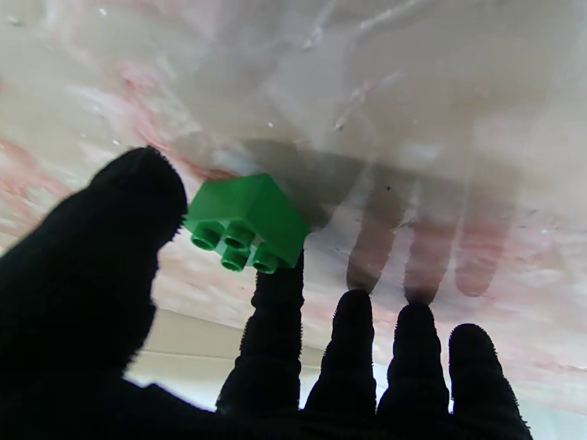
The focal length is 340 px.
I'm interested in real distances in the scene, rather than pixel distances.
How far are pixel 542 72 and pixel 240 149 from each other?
0.09m

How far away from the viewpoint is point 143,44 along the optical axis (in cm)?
9.3

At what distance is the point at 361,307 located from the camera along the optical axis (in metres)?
0.15

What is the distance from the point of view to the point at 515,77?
0.07 metres

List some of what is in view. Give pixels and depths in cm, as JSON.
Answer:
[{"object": "small green brick", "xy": [242, 220], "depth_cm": 11.3}]

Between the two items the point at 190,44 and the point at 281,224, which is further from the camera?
the point at 281,224

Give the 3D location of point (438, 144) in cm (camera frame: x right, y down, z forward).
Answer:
(3.9, -2.0, 8.8)

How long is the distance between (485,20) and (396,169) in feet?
0.15

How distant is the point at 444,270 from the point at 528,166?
0.07 metres

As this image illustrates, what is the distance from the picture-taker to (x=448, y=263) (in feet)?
0.43

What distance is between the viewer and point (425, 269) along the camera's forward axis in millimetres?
143

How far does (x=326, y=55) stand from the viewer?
0.08 metres

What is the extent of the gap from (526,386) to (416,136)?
0.26 m

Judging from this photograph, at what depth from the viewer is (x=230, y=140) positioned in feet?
0.37

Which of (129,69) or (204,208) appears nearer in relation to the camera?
(129,69)

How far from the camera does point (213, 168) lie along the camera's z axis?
0.13 meters

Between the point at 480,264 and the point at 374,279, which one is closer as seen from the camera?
the point at 480,264

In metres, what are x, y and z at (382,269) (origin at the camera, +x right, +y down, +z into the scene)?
(0.042, 0.023, 0.153)
